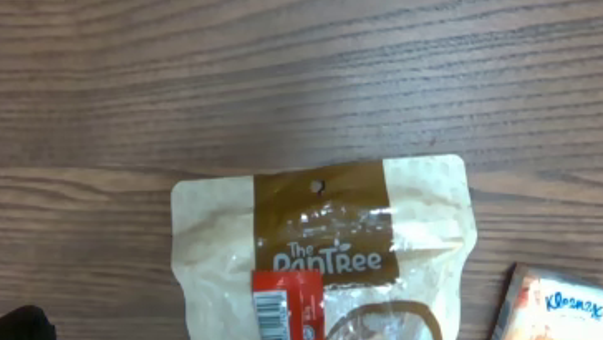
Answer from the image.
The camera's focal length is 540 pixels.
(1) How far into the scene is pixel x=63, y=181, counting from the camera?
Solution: Around 293 millimeters.
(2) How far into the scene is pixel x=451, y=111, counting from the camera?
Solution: Around 284 millimeters.
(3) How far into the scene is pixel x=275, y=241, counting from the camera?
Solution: Around 271 millimeters.
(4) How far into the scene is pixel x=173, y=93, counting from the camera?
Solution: Around 288 millimeters.
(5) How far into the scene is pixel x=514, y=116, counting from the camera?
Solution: Around 283 millimeters.
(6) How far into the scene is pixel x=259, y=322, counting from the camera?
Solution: Around 257 millimeters.
